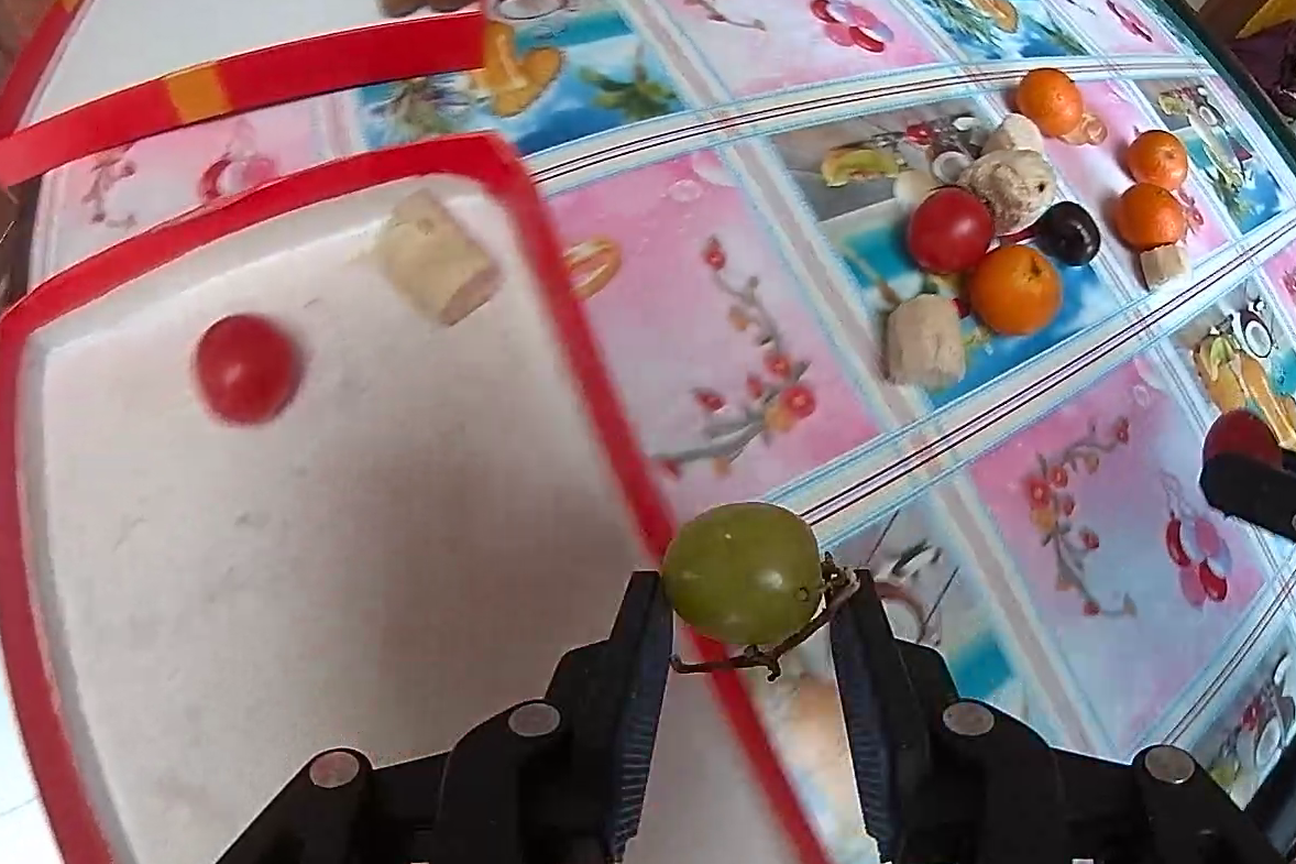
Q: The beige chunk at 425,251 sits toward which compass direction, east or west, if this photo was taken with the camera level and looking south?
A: East.
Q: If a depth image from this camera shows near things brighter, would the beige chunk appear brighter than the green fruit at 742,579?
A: No.
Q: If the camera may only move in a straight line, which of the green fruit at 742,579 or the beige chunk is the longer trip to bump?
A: The beige chunk.
